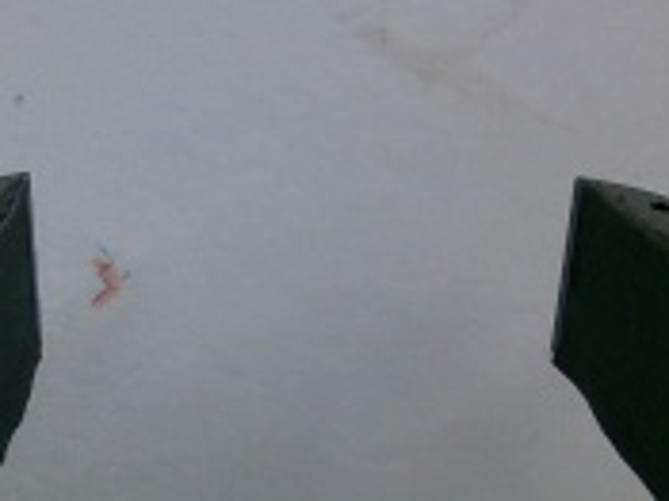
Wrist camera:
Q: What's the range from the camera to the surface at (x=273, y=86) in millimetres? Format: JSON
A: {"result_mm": 195}
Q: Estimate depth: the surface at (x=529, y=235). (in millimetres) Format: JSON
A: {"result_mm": 181}
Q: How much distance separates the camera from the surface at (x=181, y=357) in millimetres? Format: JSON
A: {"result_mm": 156}
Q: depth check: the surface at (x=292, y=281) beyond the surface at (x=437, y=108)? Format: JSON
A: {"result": false}
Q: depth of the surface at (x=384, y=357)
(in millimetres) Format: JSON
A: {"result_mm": 162}
